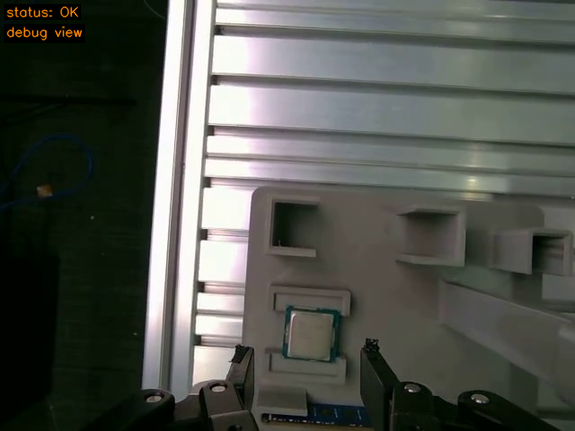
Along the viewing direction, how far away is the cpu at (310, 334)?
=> 245 millimeters or so.
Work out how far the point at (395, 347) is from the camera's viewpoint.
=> Its depth is about 259 millimeters.
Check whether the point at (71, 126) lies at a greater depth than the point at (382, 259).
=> Yes
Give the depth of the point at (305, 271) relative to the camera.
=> That's 261 millimeters.
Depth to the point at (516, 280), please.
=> I'd estimate 260 millimeters.
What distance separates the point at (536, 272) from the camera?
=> Its depth is about 247 millimeters.
